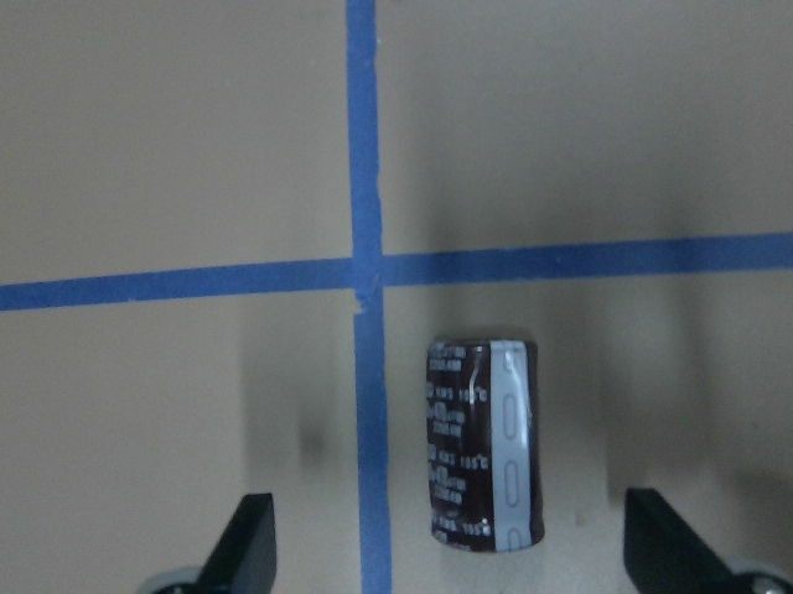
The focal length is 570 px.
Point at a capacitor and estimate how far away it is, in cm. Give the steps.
Location: (485, 444)
Opposite edges: (479, 339), (487, 552)
Span in the image = √((487 − 479)² + (552 − 339)²) = 213 px
Physical span ≈ 5.1 cm
Distance = focal length × physical span ÷ span in the image = 570 × 5.1 ÷ 213 = 13.6 cm
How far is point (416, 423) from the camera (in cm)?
17.4
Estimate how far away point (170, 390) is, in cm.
19.3
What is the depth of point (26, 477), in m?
0.205
